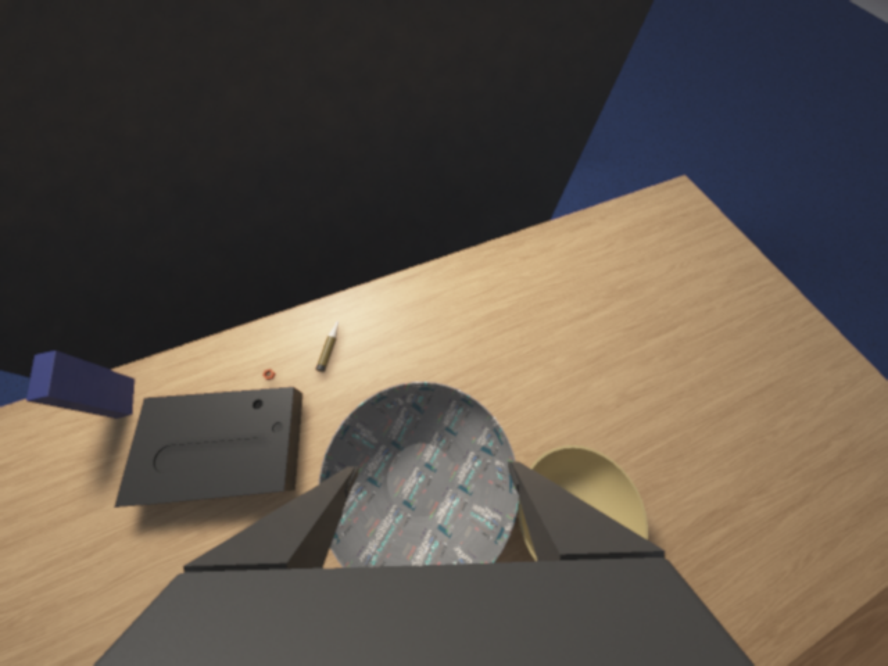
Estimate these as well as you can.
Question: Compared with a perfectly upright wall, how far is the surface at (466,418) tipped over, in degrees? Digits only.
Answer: 37

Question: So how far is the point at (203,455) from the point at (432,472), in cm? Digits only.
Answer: 31.7

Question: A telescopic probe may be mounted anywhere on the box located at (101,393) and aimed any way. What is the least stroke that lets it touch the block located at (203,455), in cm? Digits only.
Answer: 4.2

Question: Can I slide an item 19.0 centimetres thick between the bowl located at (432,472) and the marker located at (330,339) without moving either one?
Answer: no

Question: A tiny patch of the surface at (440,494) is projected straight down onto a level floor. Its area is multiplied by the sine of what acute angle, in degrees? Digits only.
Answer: 90

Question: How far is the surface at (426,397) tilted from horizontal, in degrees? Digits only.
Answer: 57

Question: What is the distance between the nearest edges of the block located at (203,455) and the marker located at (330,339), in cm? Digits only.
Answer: 3.9

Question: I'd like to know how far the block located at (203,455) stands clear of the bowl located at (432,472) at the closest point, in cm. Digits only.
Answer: 7.3

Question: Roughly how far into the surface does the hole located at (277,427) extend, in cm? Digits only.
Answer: 0.5

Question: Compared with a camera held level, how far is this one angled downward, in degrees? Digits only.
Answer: 66

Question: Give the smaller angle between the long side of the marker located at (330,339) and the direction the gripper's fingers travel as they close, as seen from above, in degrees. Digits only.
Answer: 77

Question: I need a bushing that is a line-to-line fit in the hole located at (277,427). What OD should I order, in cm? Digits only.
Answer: 1.6

